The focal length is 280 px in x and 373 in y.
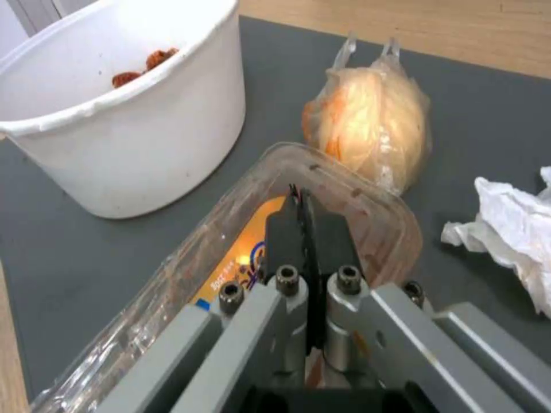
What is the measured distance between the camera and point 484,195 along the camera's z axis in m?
0.144

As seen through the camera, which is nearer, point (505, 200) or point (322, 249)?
point (322, 249)

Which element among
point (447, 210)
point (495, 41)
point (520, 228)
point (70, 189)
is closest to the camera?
point (520, 228)

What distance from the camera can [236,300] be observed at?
0.087 metres

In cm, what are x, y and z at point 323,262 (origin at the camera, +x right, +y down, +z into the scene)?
(1.7, 1.5, 9.9)

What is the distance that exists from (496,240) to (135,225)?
0.833 feet

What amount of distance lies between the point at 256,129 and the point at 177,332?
22.9 cm

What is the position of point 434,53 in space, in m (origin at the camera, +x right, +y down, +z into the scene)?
(0.170, -0.122, 0.298)

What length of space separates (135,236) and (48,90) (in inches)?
6.59

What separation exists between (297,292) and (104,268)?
0.635ft

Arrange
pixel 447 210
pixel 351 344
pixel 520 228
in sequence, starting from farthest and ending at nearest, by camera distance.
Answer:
pixel 447 210 → pixel 520 228 → pixel 351 344

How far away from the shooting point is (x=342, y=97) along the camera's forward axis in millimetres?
195

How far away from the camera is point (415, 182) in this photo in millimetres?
206

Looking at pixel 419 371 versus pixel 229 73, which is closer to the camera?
pixel 419 371

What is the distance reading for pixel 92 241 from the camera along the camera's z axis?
0.783 ft

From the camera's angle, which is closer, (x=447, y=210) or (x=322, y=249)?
(x=322, y=249)

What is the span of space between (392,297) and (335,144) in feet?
0.426

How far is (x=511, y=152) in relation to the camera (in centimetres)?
20.4

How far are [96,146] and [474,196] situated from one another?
260 mm

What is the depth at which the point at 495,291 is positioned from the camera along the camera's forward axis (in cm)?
15.5

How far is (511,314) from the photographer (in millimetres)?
147

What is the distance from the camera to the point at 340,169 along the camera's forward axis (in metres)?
0.181

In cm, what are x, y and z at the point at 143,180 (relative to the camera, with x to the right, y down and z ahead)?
(-10.5, -1.4, 22.0)
